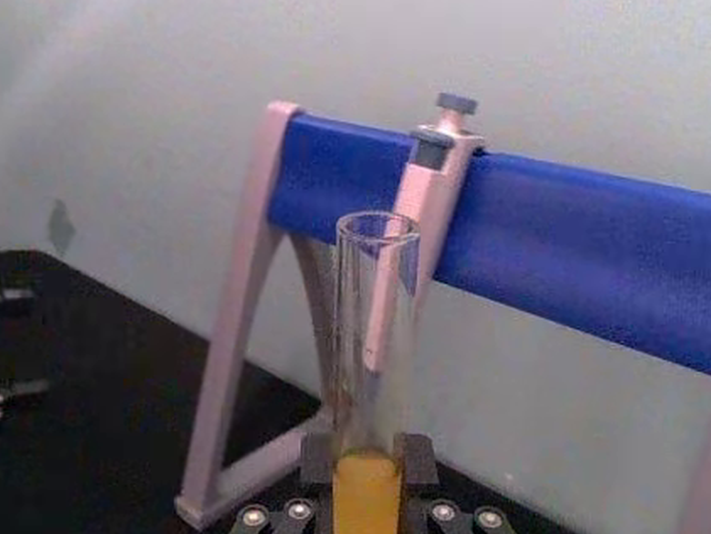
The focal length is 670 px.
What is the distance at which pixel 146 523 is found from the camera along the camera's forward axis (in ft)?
1.449

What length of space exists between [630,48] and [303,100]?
0.254m

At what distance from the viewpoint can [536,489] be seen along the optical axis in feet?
1.592

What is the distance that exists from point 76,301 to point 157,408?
248 mm

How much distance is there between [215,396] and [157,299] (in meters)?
0.334

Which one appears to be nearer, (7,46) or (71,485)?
(71,485)

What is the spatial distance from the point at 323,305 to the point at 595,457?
21.1cm

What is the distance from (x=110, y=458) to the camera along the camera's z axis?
0.498 metres

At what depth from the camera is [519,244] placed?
0.309m

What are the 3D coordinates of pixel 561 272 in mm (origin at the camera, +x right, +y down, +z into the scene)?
(91, 2, 298)

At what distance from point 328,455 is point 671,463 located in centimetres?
34.8

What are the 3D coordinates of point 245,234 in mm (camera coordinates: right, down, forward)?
(-68, -21, 409)

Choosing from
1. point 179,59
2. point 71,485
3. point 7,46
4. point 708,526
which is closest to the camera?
point 708,526

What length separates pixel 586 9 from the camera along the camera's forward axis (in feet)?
1.248

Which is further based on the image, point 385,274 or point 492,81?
point 492,81

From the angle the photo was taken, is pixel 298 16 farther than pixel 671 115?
Yes

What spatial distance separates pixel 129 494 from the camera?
1.527 ft

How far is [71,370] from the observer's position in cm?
60.7

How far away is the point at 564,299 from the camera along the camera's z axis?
29.7 cm

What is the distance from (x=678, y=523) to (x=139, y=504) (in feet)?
1.159

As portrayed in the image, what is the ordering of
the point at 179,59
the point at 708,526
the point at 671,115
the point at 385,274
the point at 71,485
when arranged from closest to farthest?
the point at 385,274, the point at 708,526, the point at 671,115, the point at 71,485, the point at 179,59

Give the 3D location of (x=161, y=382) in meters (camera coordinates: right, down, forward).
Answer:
(-0.176, 0.104, 0.600)

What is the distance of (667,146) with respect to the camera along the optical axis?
0.373m
